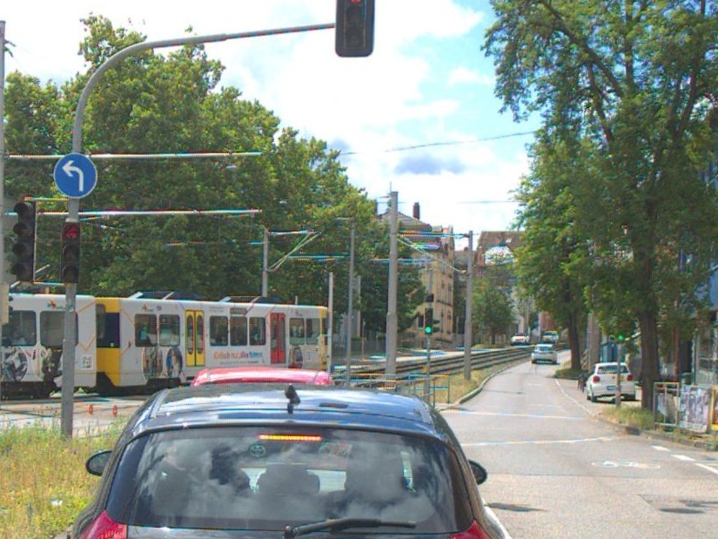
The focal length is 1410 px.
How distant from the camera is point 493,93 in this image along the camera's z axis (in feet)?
130

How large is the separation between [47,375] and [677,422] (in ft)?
75.0

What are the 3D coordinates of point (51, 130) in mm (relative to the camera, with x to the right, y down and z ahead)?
(-16621, -7195, 75542)

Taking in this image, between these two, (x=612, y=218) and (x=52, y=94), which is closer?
(x=612, y=218)

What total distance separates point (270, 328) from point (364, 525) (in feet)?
183

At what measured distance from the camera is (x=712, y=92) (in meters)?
36.5

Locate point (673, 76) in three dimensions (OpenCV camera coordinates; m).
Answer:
(7.86, -4.60, 36.61)

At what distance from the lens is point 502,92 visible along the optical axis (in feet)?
130

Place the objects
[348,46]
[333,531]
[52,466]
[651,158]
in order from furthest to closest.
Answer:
[651,158], [348,46], [52,466], [333,531]

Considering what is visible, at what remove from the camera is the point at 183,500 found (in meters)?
5.08

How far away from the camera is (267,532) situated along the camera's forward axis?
4.37m

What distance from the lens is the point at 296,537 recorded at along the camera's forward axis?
14.5 ft

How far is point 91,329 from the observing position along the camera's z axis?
47998 millimetres

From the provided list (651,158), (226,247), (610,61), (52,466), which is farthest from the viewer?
(226,247)

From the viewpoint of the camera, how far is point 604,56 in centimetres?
3924

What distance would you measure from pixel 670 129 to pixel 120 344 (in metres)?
21.0

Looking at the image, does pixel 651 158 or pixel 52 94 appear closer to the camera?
pixel 651 158

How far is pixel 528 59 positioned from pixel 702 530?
1095 inches

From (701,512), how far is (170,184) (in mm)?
62929

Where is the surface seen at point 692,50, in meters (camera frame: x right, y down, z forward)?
(8.29, -5.18, 36.48)

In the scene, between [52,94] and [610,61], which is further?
[52,94]

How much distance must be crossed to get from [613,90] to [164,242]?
34510 millimetres

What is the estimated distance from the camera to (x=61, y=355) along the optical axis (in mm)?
47064
